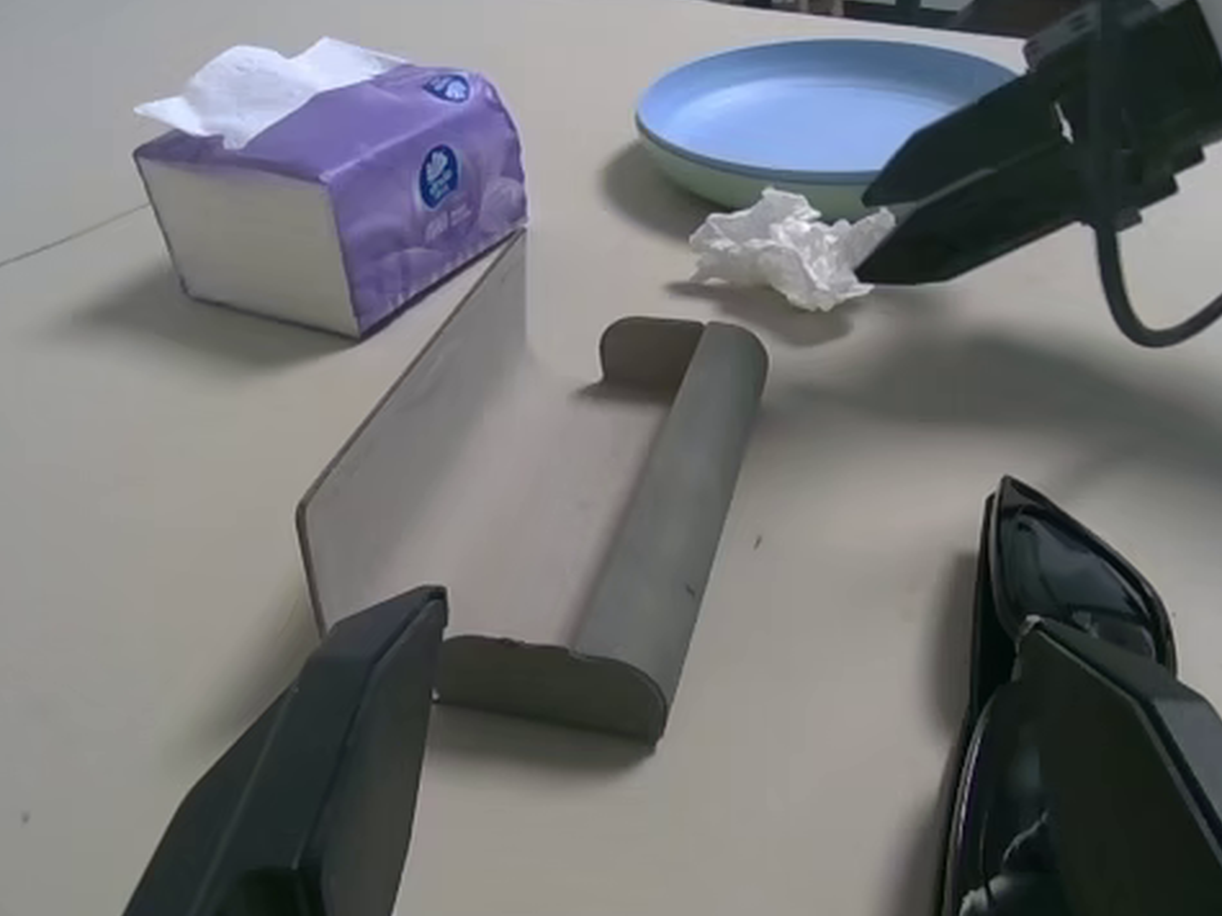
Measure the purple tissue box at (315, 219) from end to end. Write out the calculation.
True size ≈ 15.0 cm
Endpoints: (172, 260), (521, 161)
Apparent size = √((521 - 172)² + (260 - 161)²) = 363 px
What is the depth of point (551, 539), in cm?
29.9
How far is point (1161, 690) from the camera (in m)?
0.102
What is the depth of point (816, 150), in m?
0.505
